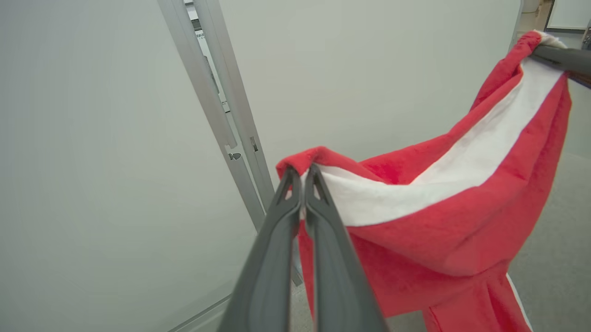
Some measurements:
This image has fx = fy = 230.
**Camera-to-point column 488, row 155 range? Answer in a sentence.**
Point column 488, row 155 has a depth from the camera of 16.7 cm.

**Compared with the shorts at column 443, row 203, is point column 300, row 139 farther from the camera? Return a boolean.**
True

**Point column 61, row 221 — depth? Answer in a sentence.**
Measured from the camera, point column 61, row 221 is 35.5 cm away.

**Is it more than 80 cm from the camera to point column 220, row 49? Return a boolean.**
False

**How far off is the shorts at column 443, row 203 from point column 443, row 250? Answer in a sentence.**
A straight line from point column 443, row 250 to the shorts at column 443, row 203 would be 2.9 cm long.

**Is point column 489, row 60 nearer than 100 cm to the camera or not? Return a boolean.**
True

